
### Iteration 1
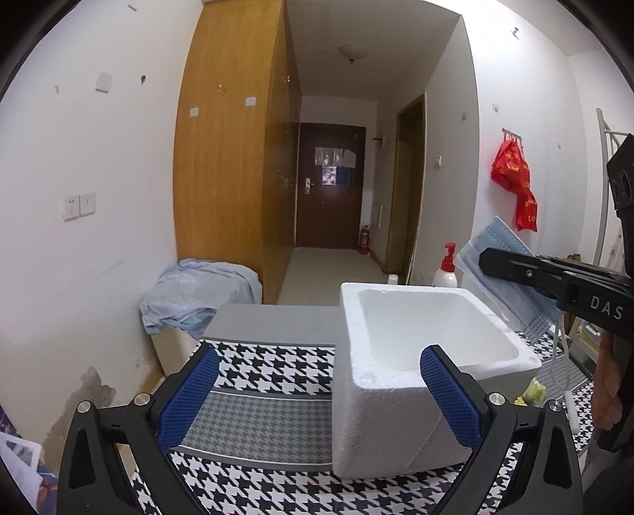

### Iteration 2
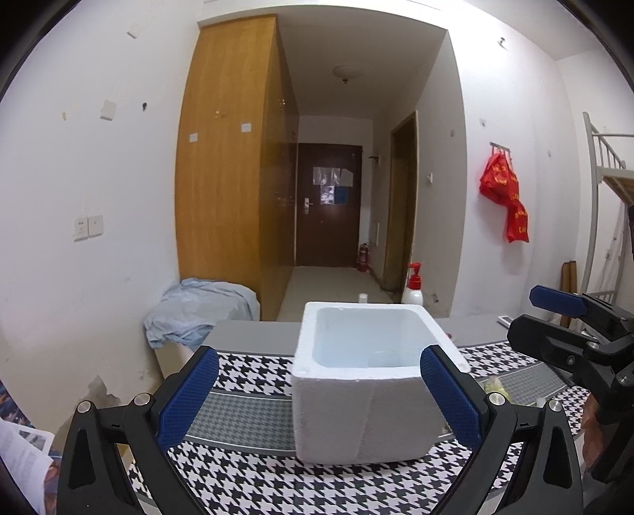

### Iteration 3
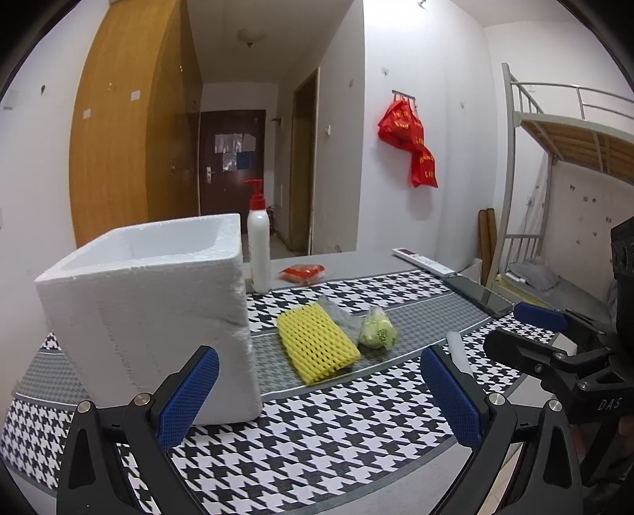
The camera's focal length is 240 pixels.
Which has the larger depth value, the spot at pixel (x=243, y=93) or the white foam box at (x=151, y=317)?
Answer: spot at pixel (x=243, y=93)
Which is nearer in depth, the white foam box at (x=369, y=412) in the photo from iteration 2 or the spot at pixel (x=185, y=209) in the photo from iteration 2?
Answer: white foam box at (x=369, y=412) in the photo from iteration 2
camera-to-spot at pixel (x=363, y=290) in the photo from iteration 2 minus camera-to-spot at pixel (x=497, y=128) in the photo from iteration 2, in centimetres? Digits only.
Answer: 195.7
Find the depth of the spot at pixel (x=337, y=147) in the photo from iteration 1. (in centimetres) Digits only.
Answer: 344.9
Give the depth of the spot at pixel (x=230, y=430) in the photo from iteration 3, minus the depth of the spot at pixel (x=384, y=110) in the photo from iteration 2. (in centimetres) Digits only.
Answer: -257.8
